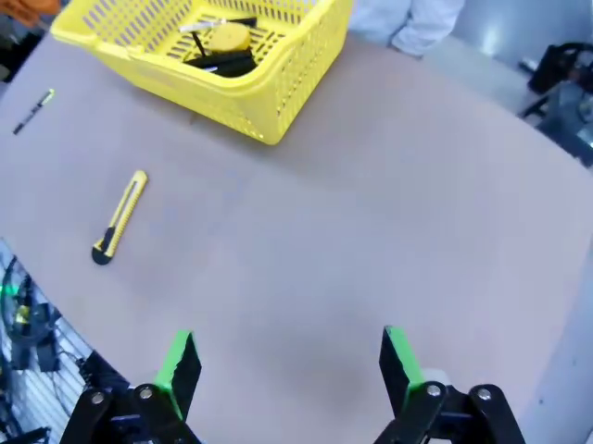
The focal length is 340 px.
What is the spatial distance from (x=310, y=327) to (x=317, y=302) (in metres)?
0.032

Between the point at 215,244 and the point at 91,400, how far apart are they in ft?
1.222

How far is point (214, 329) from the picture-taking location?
0.431m

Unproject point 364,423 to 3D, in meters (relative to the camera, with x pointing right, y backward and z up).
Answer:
(0.092, -0.357, -0.231)

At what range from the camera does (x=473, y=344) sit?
1.099ft

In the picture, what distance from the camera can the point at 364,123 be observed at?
412 mm

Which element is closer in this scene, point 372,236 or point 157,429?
point 157,429

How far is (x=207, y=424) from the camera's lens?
41.1 centimetres

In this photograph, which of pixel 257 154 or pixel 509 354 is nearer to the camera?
pixel 509 354

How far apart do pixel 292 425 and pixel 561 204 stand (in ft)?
1.445

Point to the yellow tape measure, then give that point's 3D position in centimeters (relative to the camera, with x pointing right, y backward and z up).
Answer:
(224, 38), at (-8.7, -40.6, 26.6)

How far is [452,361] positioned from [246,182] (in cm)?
34.6

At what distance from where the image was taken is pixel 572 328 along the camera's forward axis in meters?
0.296

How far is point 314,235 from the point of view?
41.2 centimetres

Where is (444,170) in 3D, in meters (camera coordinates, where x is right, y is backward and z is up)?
(0.189, -0.375, 0.075)

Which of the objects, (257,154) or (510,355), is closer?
(510,355)

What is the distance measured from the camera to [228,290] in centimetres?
43.4

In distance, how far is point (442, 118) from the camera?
1.256 feet
